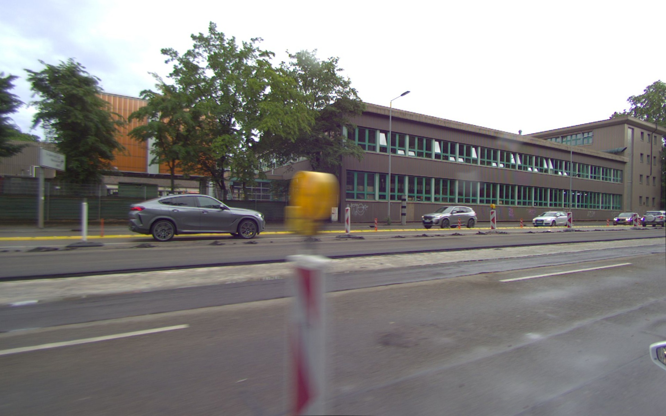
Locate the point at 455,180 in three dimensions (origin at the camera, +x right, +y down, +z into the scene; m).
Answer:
(13.18, -3.18, 37.48)

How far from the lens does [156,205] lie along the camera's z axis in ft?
38.8

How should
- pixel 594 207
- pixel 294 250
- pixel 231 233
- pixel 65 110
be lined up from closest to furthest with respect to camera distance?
pixel 294 250, pixel 231 233, pixel 65 110, pixel 594 207

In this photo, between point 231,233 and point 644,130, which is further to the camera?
point 644,130

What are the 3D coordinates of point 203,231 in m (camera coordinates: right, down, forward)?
(-5.32, 0.83, 13.79)

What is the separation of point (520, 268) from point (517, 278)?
1.26 metres

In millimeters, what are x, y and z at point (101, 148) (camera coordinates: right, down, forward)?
(-15009, -3799, 21851)

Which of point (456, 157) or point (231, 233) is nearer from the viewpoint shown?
point (231, 233)

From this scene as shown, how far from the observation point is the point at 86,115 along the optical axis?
69.0 ft

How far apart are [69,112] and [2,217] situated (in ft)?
22.0

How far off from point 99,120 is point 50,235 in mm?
13561

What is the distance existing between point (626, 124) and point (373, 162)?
53895mm

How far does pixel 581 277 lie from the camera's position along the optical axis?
700 cm

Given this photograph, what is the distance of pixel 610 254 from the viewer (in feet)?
33.9

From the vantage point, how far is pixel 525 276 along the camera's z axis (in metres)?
6.91

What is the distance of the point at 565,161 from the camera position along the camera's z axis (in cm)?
4892

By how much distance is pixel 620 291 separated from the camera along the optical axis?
5.82 metres

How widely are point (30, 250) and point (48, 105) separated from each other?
18.1 meters

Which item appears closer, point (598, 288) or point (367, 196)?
point (598, 288)

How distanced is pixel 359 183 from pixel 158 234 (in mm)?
21548

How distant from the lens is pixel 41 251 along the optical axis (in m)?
7.40

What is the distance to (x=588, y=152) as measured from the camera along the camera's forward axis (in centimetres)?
5123

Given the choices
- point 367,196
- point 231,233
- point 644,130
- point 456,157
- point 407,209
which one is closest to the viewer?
point 231,233
